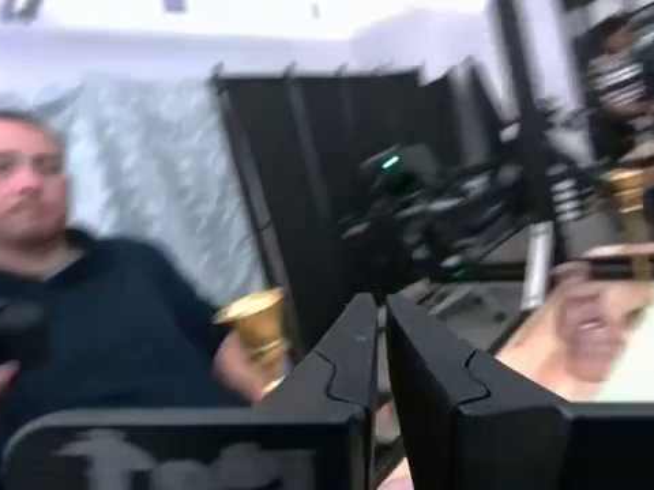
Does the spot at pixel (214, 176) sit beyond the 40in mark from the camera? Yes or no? yes
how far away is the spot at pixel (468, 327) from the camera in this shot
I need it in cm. The depth is 271.0cm.
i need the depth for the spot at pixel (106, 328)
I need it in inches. Maybe 26.1in.
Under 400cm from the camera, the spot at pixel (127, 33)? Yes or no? yes
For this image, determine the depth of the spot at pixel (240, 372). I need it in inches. Roughly 30.0in from the viewpoint.
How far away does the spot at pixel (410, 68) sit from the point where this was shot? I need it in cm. Close to 370.7cm.
